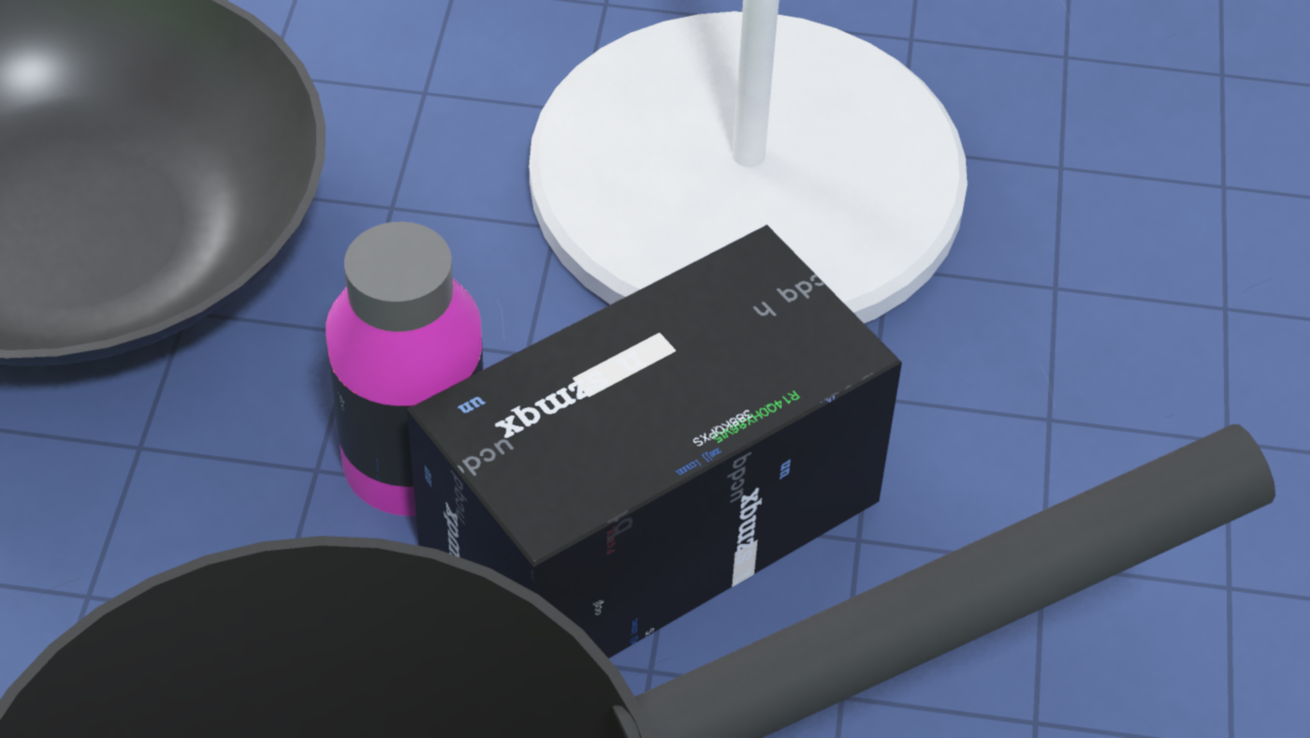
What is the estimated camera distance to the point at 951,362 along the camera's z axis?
776mm

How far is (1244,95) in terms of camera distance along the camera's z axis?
85.7cm

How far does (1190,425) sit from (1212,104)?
14.7cm

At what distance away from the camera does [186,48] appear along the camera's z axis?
82.4cm

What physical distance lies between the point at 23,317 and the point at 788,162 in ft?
0.838

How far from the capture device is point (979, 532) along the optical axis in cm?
73.4

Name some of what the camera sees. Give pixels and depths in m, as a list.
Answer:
- bottle (395, 352): 0.679 m

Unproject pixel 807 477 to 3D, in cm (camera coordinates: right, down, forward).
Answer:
(4.4, 3.1, 69.9)

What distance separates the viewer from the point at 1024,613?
1.952 feet

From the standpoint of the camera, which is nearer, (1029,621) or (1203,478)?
(1203,478)

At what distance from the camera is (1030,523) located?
597mm

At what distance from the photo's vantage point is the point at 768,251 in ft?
2.333

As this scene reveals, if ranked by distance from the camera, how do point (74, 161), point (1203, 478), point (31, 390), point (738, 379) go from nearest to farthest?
point (1203, 478) < point (738, 379) < point (31, 390) < point (74, 161)

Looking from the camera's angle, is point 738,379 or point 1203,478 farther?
point 738,379

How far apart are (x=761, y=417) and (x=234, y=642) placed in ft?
0.514

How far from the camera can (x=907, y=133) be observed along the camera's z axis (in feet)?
2.693

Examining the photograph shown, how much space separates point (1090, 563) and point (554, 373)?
0.168 meters

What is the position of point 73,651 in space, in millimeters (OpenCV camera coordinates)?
(-143, 69, 593)
